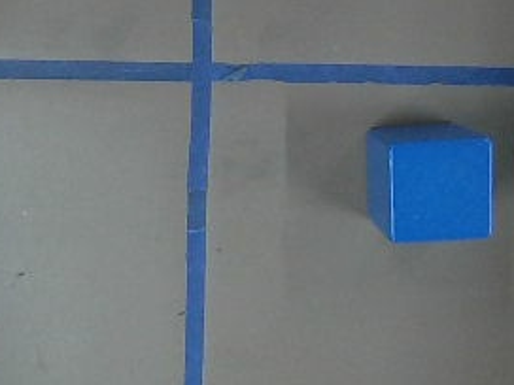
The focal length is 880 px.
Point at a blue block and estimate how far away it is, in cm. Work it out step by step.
Location: (426, 170)
Edge pixels: (367, 183), (492, 183)
Size in pixels = 492 - 367 = 125 px
Real size ≈ 6.0 cm
Depth = focal length * real size / size in pixels = 880 * 6.0 / 125 = 42.2 cm
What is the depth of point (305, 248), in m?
0.465
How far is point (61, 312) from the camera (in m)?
0.468
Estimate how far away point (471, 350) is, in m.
0.477
